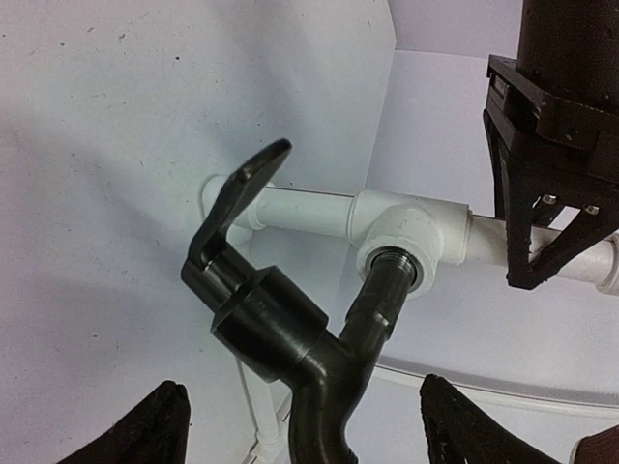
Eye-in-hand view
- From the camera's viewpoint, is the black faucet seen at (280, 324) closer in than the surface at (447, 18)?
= Yes.
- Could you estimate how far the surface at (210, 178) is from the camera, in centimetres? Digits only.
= 23.4
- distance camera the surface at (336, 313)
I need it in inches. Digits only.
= 24.4
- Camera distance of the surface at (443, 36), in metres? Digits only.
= 0.652
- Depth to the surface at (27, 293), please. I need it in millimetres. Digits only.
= 121
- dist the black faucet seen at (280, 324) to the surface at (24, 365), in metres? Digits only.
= 0.143
